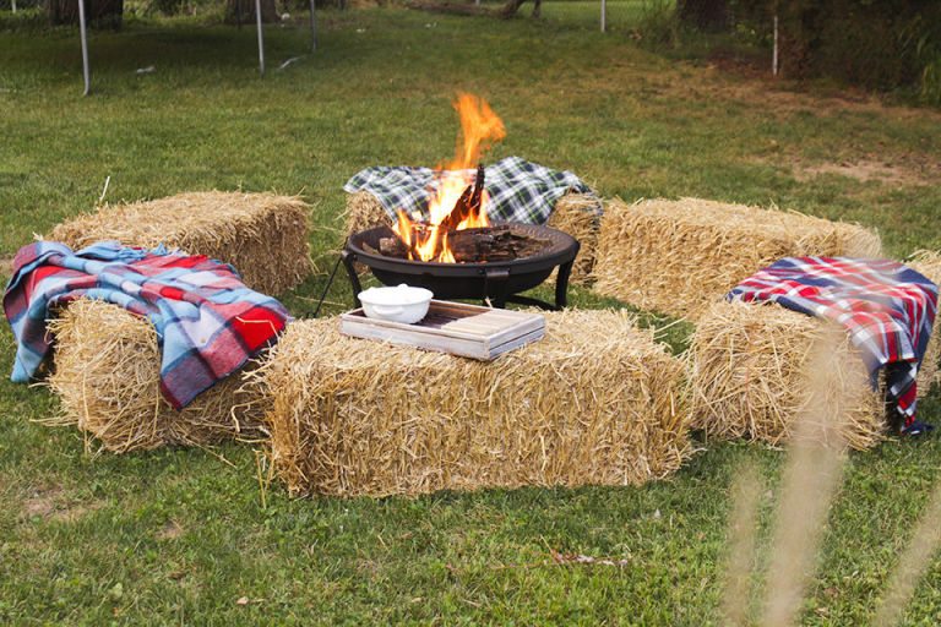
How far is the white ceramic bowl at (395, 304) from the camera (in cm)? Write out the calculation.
Edges: (358, 296), (429, 306)
Real size: about 26.4 cm
Size in the image = sqrt((429 - 358)^2 + (306 - 296)^2) = 72 px
Focal length: about 1050 px
Depth = focal length * real size / size in the image = 1050 * 26.4 / 72 = 385.0 cm
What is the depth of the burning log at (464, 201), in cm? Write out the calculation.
Edges: (483, 165), (443, 228)
Real size: about 34.5 cm
Size in the image = sqrt((483 - 443)^2 + (228 - 165)^2) = 75 px
Depth = focal length * real size / size in the image = 1050 * 34.5 / 75 = 483.0 cm
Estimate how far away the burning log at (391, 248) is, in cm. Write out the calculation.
Edges: (378, 248), (407, 248)
Real size: about 12.4 cm
Size in the image = 407 - 378 = 29 px
Depth = focal length * real size / size in the image = 1050 * 12.4 / 29 = 449.0 cm
